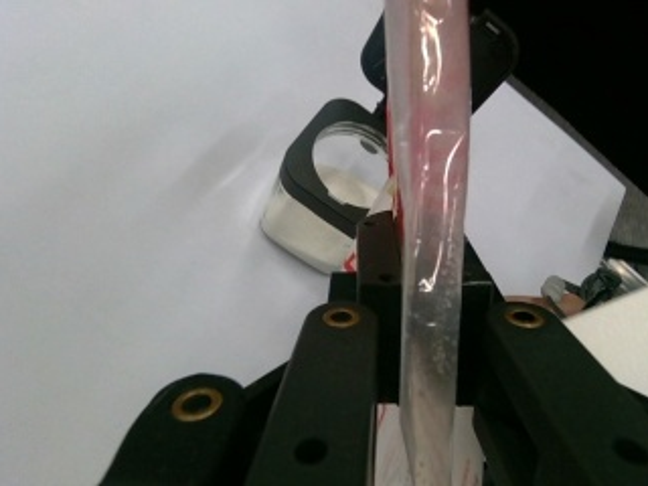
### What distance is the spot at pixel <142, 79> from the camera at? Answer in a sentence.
In this image, the depth of the spot at pixel <142, 79> is roughly 32.2 centimeters.

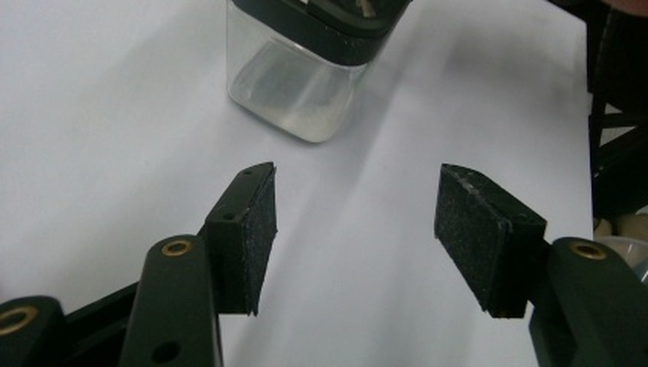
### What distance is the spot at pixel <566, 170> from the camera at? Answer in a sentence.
In this image, the depth of the spot at pixel <566, 170> is roughly 24.9 centimeters.

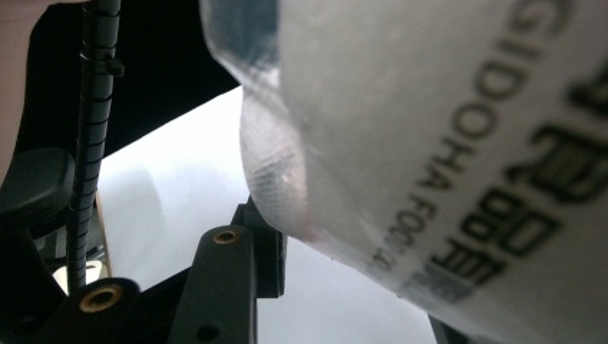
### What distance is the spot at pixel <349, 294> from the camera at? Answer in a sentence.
In this image, the depth of the spot at pixel <349, 294> is roughly 21.0 centimeters.

